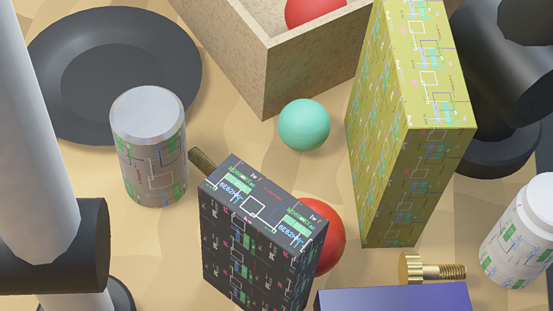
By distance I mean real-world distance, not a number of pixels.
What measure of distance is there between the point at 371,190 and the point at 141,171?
0.214 metres

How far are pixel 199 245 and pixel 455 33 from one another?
32.3 centimetres

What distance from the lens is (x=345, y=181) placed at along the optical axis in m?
0.720

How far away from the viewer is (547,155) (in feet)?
6.196

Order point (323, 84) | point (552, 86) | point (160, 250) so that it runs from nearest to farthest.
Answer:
point (552, 86)
point (160, 250)
point (323, 84)

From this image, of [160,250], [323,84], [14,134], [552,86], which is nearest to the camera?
[14,134]

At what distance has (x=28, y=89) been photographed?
33.2 cm

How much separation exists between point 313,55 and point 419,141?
225 mm

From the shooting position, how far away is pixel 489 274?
0.660 meters

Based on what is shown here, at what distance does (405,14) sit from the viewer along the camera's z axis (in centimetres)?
57.3

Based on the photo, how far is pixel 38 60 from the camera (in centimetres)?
76.3

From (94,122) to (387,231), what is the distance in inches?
13.17

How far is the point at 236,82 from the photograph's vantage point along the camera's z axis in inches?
30.31

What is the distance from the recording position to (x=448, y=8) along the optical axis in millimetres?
807

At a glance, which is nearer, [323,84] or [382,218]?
[382,218]

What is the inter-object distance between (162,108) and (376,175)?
20.1cm

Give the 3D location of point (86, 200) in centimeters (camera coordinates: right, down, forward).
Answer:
(-13.0, 3.1, 46.4)

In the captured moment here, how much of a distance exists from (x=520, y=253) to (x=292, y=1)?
37.3 centimetres

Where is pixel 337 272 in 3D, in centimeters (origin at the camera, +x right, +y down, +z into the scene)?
(5.9, 11.4, 66.1)

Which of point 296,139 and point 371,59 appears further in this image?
point 296,139

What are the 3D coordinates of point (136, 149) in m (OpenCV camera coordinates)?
(-0.123, -0.005, 0.595)

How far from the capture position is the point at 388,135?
56.6 cm
